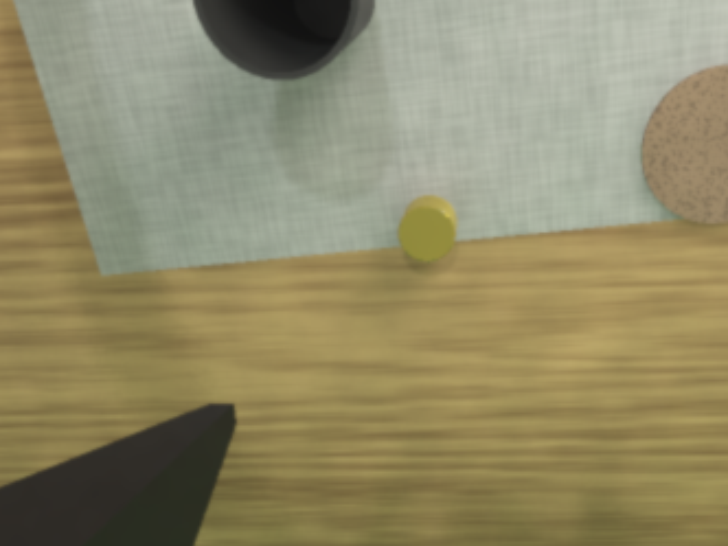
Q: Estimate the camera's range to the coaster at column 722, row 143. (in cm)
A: roughly 37.8cm
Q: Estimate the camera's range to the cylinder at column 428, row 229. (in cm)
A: roughly 39.9cm
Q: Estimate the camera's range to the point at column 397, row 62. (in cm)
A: roughly 39.7cm
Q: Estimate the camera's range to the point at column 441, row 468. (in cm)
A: roughly 48.5cm
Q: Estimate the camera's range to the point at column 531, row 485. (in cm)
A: roughly 47.9cm
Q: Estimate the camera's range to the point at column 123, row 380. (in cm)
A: roughly 49.9cm
